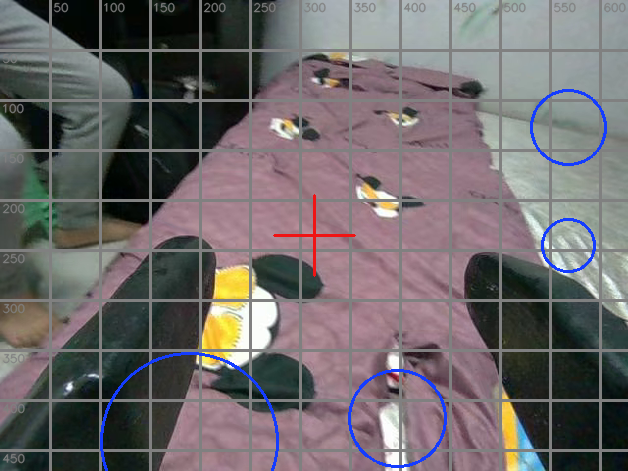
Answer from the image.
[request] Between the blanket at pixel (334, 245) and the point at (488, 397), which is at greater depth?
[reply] the blanket at pixel (334, 245)
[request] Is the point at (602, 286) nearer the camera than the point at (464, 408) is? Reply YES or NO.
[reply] NO
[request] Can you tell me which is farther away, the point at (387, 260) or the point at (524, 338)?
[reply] the point at (387, 260)
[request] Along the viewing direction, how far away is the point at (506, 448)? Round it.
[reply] about 35 centimeters
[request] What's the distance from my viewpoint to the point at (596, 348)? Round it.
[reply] about 6 centimeters
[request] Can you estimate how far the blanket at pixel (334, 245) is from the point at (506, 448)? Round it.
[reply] about 33 centimeters
